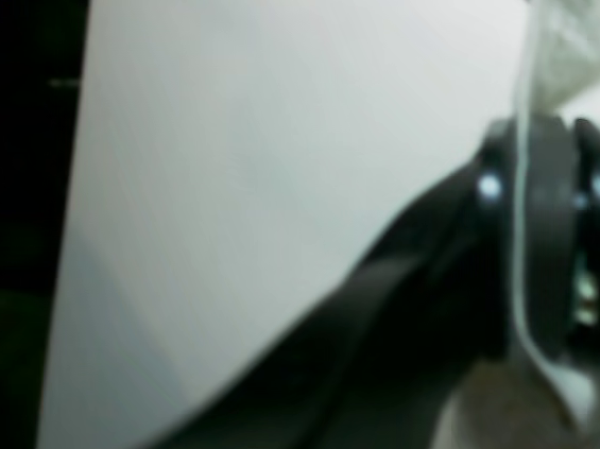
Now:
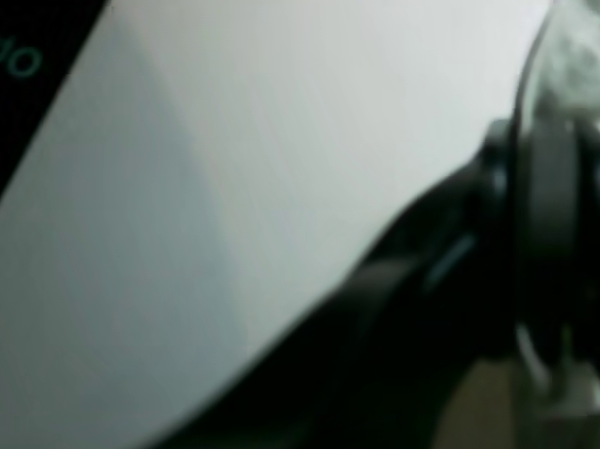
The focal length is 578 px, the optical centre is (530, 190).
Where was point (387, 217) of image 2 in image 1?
hidden
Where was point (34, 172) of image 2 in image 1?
[60, 397]
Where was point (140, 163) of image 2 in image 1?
[129, 372]
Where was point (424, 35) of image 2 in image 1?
[319, 183]
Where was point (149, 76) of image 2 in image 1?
[115, 289]
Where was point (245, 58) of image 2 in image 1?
[180, 251]
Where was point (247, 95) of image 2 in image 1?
[190, 286]
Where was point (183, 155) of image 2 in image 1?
[157, 357]
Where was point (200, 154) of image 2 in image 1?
[169, 353]
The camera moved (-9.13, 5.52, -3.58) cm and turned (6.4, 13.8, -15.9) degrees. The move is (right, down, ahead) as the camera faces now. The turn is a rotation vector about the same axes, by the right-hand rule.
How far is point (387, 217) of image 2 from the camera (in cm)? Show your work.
In image 1: hidden, so can't triangulate
Estimated depth ≈ 22.1 cm
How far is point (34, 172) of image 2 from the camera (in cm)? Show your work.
In image 1: (60, 397)
Lens distortion: too large to triangulate
Estimated depth ≈ 22.4 cm
